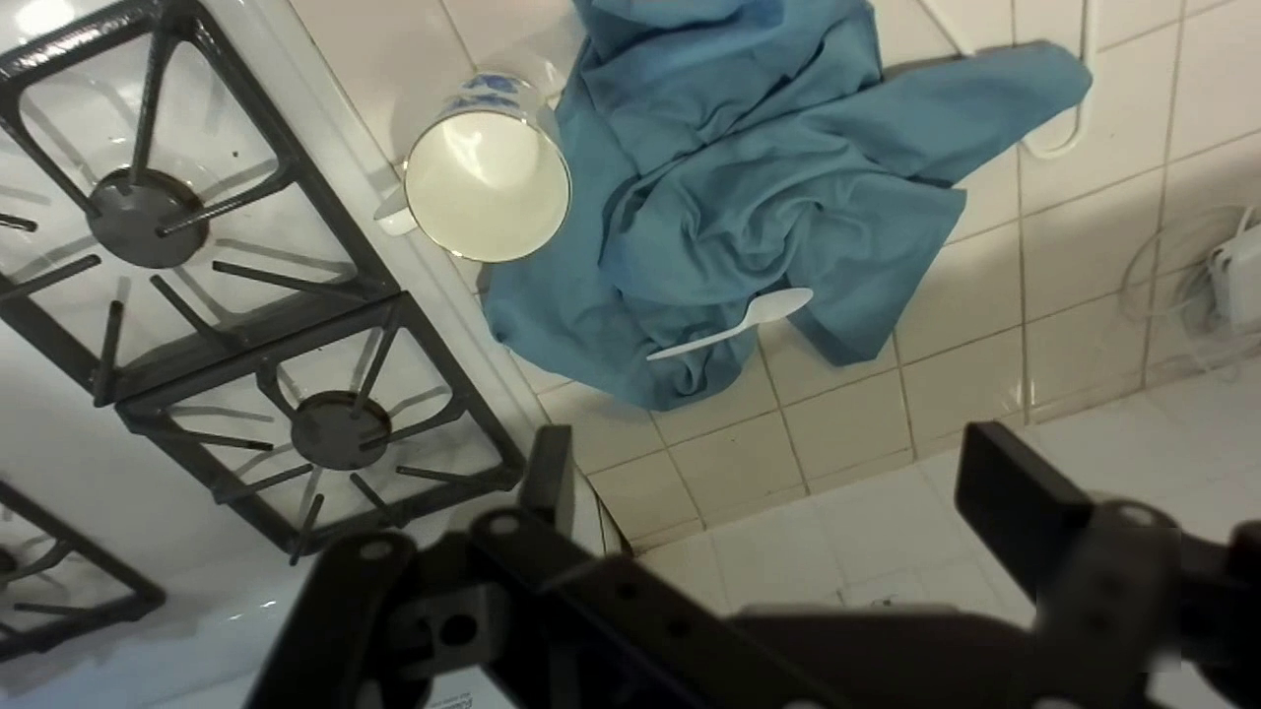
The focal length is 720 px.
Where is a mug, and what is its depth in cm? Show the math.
Position in the image: (488, 188)
Edge pixels: (418, 138), (568, 211)
Span in pixels = sqrt((568 - 418)**2 + (211 - 138)**2) = 167 px
Physical span ~ 8.7 cm
Depth = focal length * physical span / span in pixels = 720 * 8.7 / 167 = 37.5 cm
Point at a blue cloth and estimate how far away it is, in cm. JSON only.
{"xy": [768, 165], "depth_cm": 46.3}
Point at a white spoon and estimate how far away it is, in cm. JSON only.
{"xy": [772, 306], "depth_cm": 53.4}
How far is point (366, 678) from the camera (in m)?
0.085
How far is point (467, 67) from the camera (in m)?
0.451
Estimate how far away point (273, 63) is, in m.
0.441
